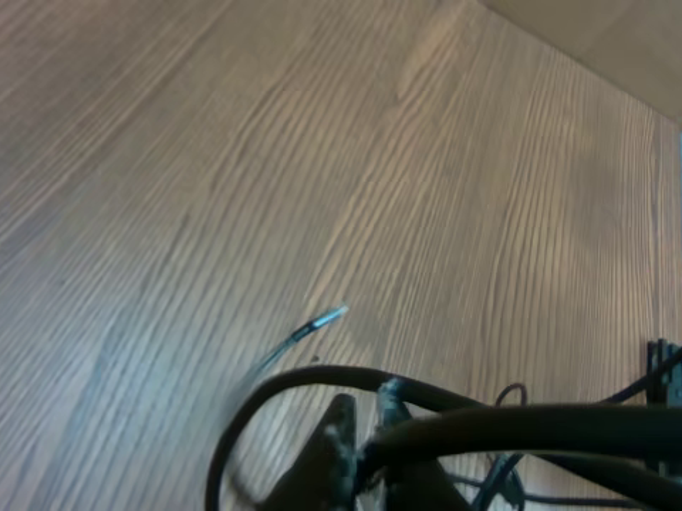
which farther pixel (108,54) vs pixel (533,136) - Pixel (533,136).
depth of pixel (452,75) - 57.0 centimeters.
direct distance pixel (108,54)–pixel (533,136) - 47.8 centimeters.
depth to pixel (570,247) - 51.1 centimeters.
pixel (426,469) distance to camera - 6.3 centimeters.
camera-to-pixel (371,114) distance - 50.4 centimeters.
distance camera to pixel (600,320) - 48.3 centimeters.
